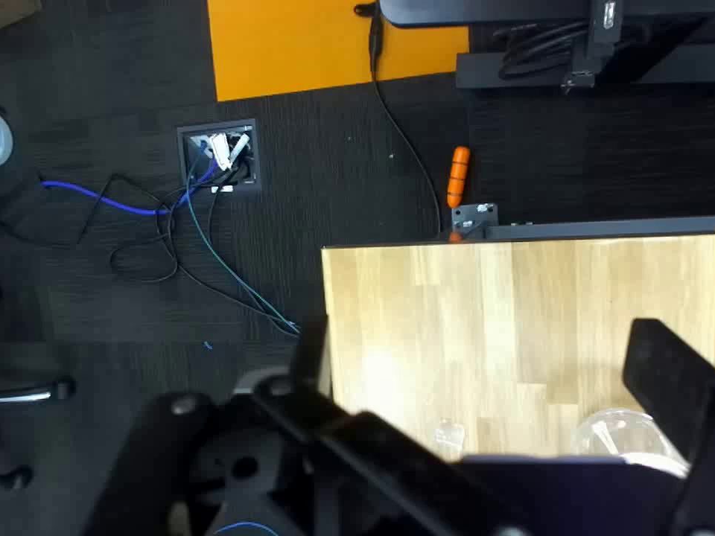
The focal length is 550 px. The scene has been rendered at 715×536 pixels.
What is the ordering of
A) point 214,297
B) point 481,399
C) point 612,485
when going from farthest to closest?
point 214,297 → point 481,399 → point 612,485

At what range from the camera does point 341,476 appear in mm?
90

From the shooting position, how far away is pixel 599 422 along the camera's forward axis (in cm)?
47.7

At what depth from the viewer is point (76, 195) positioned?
168.6 centimetres

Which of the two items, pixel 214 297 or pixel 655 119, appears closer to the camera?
pixel 655 119

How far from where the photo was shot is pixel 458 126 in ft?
4.178

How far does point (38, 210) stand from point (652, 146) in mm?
1731

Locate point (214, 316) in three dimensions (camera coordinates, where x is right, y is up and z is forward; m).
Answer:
(-0.412, -0.141, 1.589)

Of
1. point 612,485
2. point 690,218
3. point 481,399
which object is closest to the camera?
point 612,485

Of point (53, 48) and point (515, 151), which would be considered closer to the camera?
point (515, 151)

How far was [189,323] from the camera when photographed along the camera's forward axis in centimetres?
161.9

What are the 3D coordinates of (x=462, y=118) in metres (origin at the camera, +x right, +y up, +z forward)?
(0.246, 0.348, 1.267)

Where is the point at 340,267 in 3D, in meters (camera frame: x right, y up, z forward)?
(-0.017, 0.000, 0.551)

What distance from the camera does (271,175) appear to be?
1.463 metres

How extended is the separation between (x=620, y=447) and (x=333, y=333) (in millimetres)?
283

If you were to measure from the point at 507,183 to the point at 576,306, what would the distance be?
2.709 ft

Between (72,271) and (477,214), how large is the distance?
49.72 inches

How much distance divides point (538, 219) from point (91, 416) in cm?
150.9

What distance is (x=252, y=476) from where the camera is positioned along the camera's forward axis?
0.115 metres

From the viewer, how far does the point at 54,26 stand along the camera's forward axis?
5.329 feet

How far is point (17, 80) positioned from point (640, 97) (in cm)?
173.0

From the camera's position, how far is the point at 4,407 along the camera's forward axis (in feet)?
6.273
